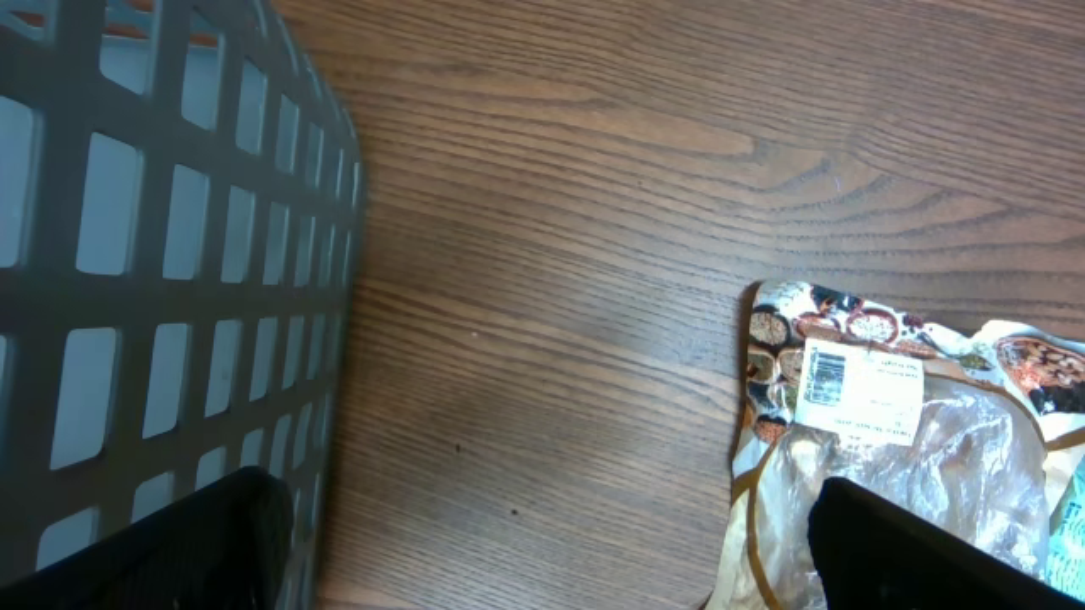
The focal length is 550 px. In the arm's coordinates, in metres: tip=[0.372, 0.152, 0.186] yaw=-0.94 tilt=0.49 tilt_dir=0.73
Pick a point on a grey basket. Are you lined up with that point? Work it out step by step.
Grey basket: pixel (205, 263)
Spot straight below the gripper: (562, 382)
Gap right in the image ≈ -0.092 m
Gap up in the image ≈ 0.046 m
Image right, in the arm's axes = (cos(yaw), sin(yaw)) = (cos(-0.94), sin(-0.94)) = (0.590, -0.808)
Image up, in the arm's axes = (-sin(yaw), cos(yaw)) = (0.808, 0.590)
Move = gap right × image right + gap up × image up = -0.092 × (0.590, -0.808) + 0.046 × (0.808, 0.590) = (-0.017, 0.101) m
New position = tip + move = (0.372, 0.152) + (-0.017, 0.101) = (0.355, 0.253) m
Length of the move = √((-0.017)² + 0.101²) = 0.102 m
Lined up (within 0.02 m)? 0.102 ≥ 0.02, so no
